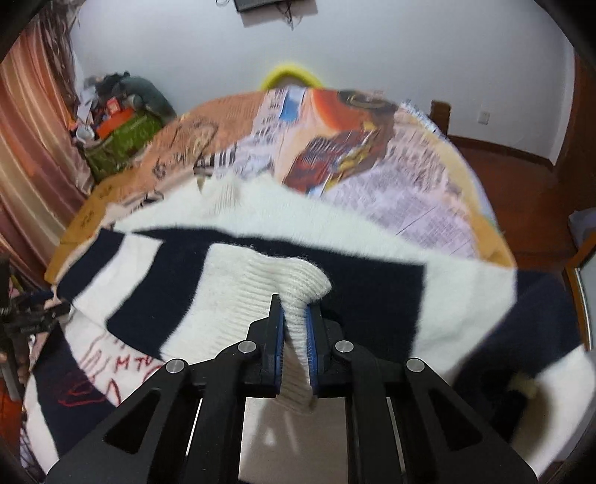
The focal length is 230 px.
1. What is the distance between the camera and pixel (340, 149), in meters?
0.273 meters
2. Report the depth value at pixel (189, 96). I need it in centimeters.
120.4 centimeters
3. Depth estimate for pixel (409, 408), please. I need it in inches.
2.0 inches
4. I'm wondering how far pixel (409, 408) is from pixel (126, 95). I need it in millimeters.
1791 millimeters
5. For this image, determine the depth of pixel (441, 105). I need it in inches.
20.6 inches
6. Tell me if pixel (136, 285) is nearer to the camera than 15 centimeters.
nope
